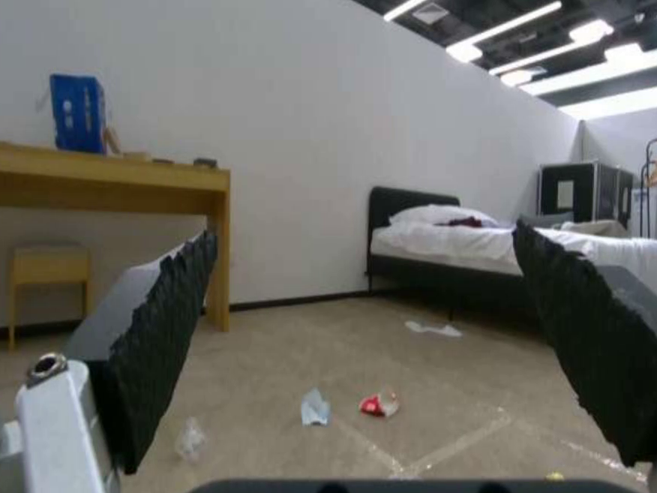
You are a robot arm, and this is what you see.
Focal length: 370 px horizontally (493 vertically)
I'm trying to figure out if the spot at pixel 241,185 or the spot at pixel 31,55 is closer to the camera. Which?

The spot at pixel 31,55

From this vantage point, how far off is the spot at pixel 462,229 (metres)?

2.80 meters

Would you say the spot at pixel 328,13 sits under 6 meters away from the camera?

Yes

